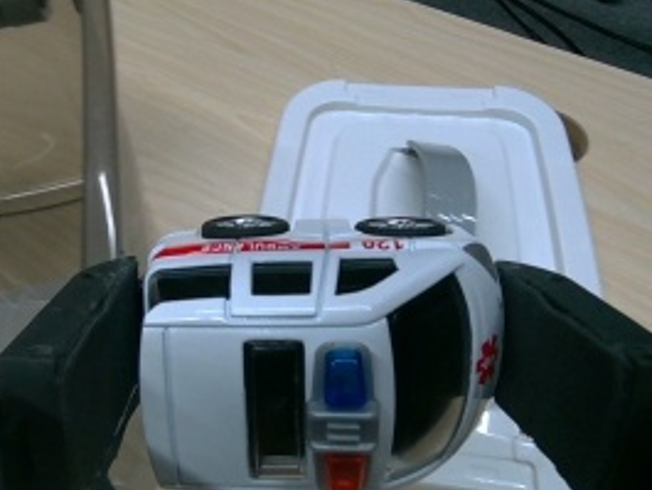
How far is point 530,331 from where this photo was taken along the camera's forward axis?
0.086 m

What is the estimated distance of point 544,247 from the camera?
0.287 meters

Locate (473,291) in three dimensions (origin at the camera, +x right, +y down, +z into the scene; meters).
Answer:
(0.022, 0.007, 0.084)

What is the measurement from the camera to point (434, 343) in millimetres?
84

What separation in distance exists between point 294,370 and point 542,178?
273mm

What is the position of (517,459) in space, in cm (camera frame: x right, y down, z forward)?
(7.7, 8.7, 22.4)

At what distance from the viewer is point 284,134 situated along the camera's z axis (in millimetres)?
327

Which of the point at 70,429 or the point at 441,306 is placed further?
the point at 441,306

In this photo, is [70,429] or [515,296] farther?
[515,296]

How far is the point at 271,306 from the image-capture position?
0.075 meters

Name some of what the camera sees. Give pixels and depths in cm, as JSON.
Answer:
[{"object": "white lid", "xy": [434, 148], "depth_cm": 28.3}, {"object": "white toy ambulance", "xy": [306, 358], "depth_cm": 7.4}]

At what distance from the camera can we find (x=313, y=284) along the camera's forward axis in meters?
0.079

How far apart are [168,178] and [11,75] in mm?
171

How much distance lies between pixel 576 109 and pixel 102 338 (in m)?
0.353

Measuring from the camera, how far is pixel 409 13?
0.413 m

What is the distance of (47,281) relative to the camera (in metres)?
0.276

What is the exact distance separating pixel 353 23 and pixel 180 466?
38.6 centimetres
